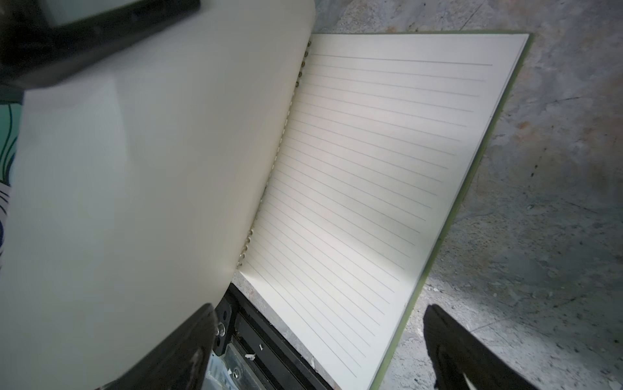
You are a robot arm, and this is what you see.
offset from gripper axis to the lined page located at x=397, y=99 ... Right 62 millimetres, up 72 millimetres
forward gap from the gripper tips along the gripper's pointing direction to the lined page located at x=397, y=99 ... 123 millimetres
